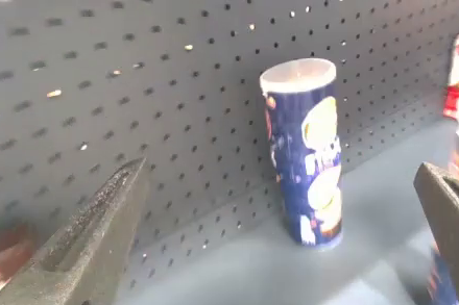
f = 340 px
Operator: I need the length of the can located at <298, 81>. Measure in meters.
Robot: about 0.209 m
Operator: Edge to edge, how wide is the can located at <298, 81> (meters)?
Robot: about 0.071 m
